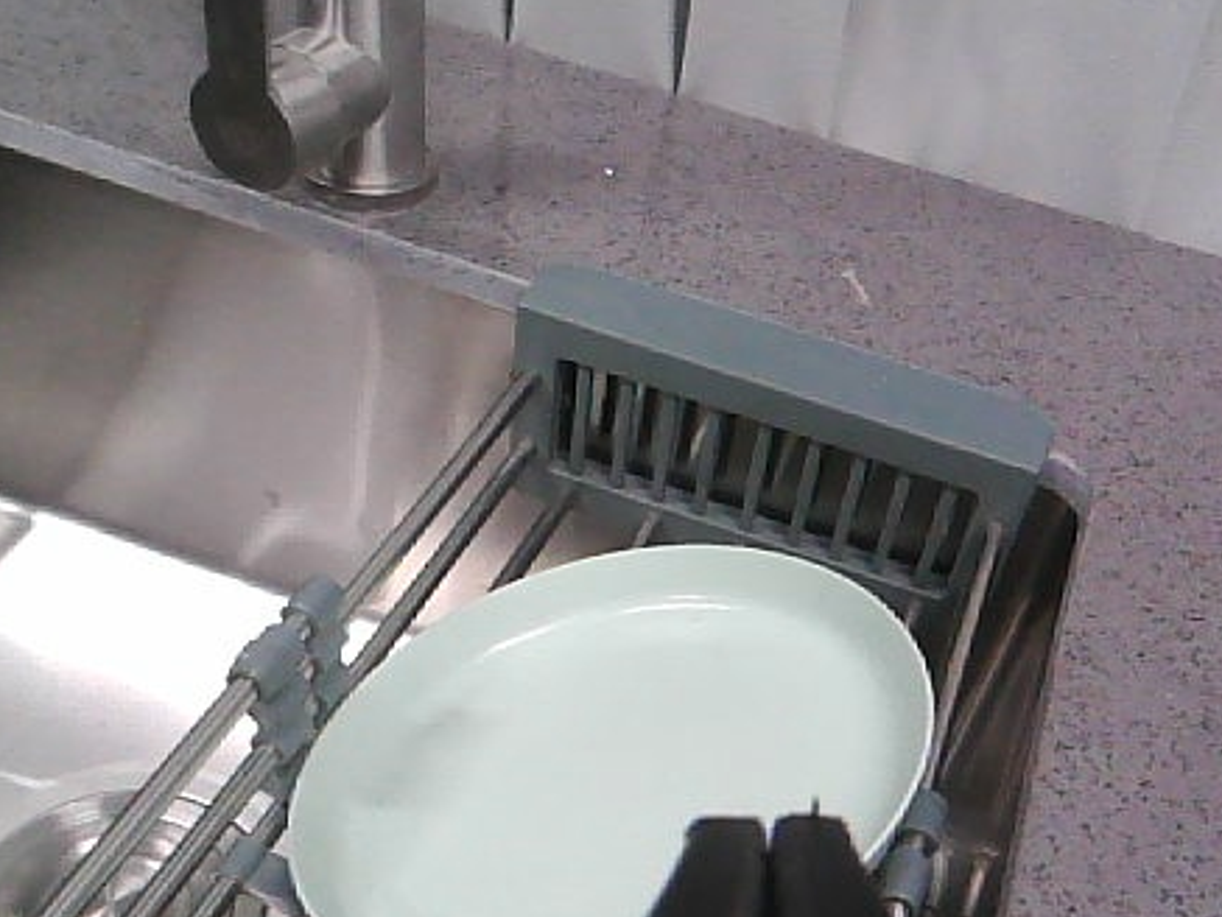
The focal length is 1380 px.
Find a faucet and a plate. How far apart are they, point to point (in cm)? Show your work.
Faucet: pixel (322, 104), depth ≈ 46.6 cm
Plate: pixel (490, 809), depth ≈ 40.8 cm
Difference across the image ≈ 23.6 cm
Depth difference = 46.6 - 40.8 = 5.8 cm
Straight-line distance = sqrt(difference across the image^2 + depth difference^2) = sqrt(23.6^2 + 5.8^2) = 24.3 cm
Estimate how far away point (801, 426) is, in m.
0.486
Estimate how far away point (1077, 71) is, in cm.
57.0
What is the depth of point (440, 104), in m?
0.590
